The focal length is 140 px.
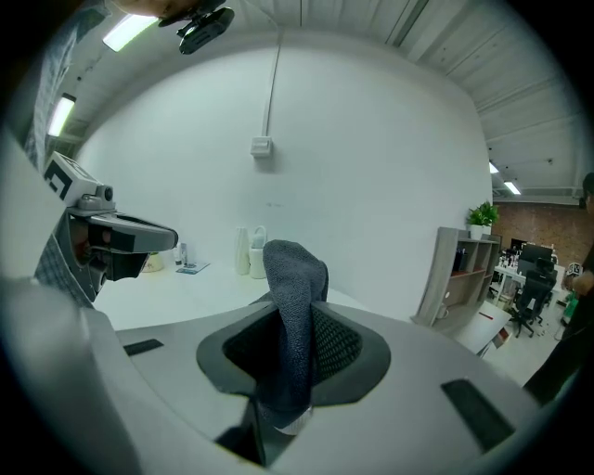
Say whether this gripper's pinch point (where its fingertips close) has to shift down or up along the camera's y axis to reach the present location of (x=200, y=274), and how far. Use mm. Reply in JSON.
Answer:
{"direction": "down", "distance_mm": 121}

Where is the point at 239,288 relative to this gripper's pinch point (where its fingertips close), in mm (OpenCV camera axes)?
(-202, 144, 373)

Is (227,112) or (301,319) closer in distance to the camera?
(301,319)

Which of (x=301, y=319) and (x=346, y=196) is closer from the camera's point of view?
(x=301, y=319)

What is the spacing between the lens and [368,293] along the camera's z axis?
68.4 cm

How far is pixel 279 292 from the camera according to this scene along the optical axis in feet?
0.333

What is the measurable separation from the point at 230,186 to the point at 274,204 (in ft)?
0.770

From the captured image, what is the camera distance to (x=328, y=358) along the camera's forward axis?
74 millimetres

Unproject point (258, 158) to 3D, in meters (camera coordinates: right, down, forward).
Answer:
(-0.178, -0.364, 0.596)

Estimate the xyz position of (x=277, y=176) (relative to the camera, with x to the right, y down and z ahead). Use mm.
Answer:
(-89, -270, 609)

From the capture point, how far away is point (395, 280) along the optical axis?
0.674m

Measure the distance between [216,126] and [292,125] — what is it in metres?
0.406

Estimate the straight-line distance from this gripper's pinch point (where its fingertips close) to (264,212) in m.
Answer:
0.567

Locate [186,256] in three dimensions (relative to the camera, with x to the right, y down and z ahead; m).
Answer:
(-0.572, 0.108, 0.614)

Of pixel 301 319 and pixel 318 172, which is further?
pixel 318 172

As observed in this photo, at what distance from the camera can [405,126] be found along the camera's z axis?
0.551 m

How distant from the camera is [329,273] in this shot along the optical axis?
66.9 centimetres

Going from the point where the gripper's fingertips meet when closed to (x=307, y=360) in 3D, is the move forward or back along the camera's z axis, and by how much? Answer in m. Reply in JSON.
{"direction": "back", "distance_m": 0.023}

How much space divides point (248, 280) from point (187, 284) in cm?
24.4

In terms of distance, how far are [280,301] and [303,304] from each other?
0.056 ft

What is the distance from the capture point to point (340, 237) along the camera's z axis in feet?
2.112

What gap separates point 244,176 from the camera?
60.9 cm

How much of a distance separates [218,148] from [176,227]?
0.487m

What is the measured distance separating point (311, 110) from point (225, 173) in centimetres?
52.7

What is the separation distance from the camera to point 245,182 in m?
0.613
